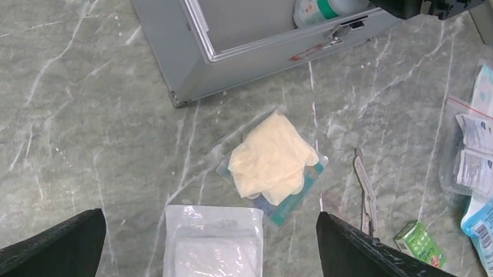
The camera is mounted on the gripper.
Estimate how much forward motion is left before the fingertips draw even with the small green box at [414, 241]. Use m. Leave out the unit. 0.125
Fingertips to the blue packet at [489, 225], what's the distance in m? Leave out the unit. 0.446
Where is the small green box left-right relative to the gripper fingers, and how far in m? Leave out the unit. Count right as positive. 0.213
